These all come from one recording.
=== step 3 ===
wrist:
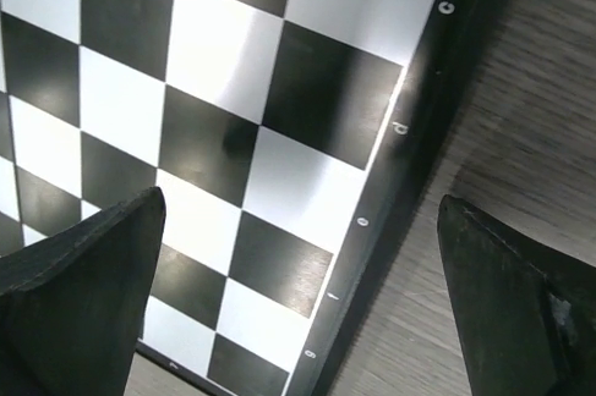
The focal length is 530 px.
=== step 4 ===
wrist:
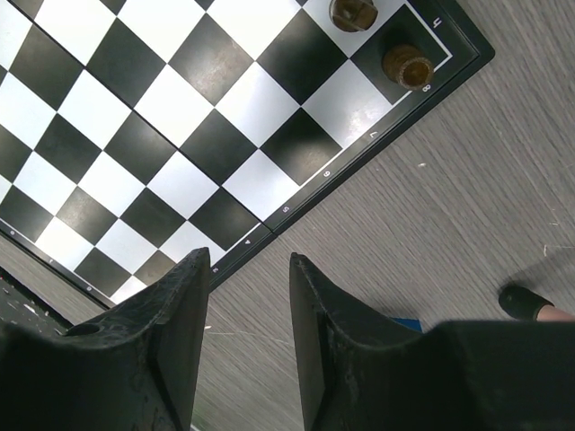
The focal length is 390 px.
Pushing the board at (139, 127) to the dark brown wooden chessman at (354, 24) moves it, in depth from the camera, closer
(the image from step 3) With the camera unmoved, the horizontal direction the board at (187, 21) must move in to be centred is right.
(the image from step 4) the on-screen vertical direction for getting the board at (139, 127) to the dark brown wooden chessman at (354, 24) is up
